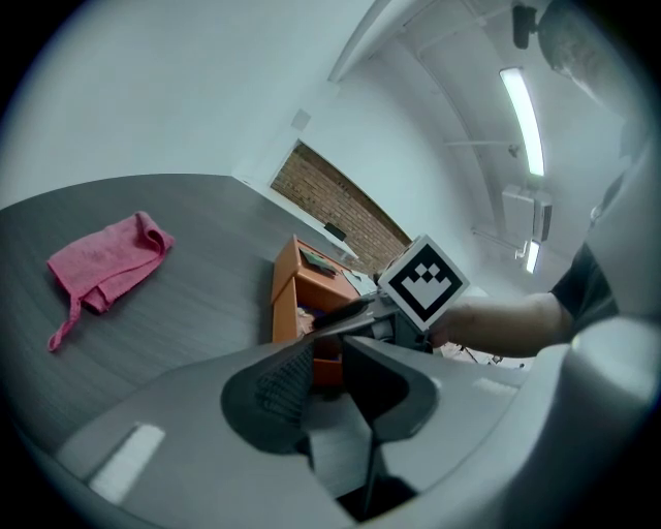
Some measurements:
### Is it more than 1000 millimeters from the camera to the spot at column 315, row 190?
yep

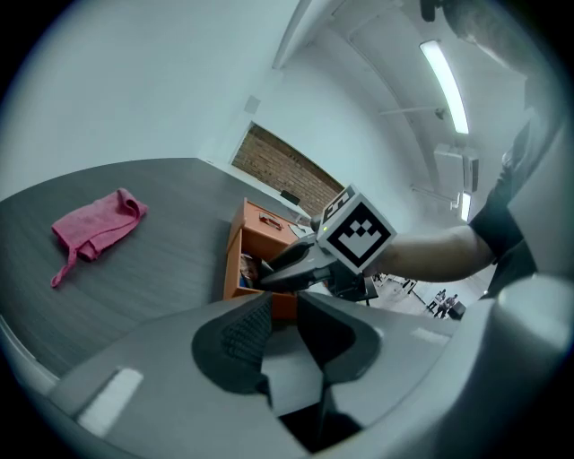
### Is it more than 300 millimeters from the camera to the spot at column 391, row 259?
nope

